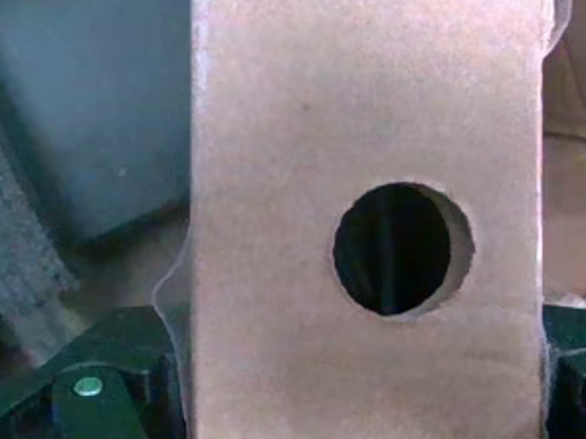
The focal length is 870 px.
Which is the more distant of the cardboard box at column 363, row 163 and the spot at pixel column 74, row 107?
1) the cardboard box at column 363, row 163 2) the spot at pixel column 74, row 107
2
How far away from the viewer does the spot at pixel column 92, row 163 sit?
1) 0.537 m 2) 0.380 m
1
in the picture how much farther away the spot at pixel column 163, row 143 is than the spot at pixel column 313, row 157
1) 0.788 m 2) 0.430 m
2
Calculate the distance from the cardboard box at column 363, row 163 to the spot at pixel column 286, row 54.
1) 0.036 m 2) 0.018 m
2
Length of the straight line joining the spot at pixel column 92, row 163 and the spot at pixel column 163, row 143?
1) 0.046 m 2) 0.081 m 3) 0.143 m
1
How much distance separates the camera from the spot at pixel column 97, row 252?
1) 0.526 m 2) 0.244 m
1
